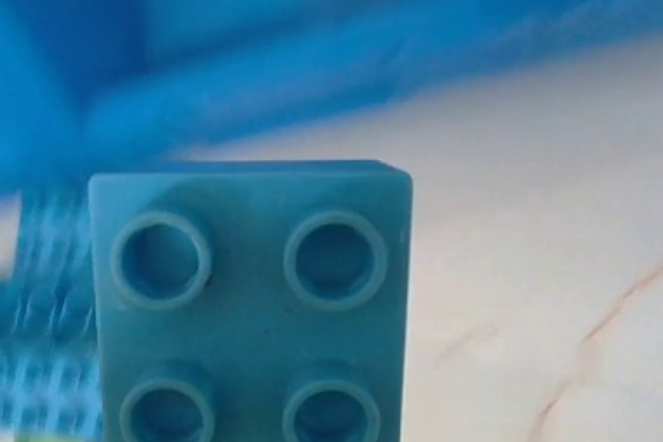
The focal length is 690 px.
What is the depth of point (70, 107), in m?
0.21
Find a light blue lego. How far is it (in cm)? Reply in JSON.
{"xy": [253, 281], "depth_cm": 6.9}
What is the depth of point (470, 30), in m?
0.18
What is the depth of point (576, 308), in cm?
21.5
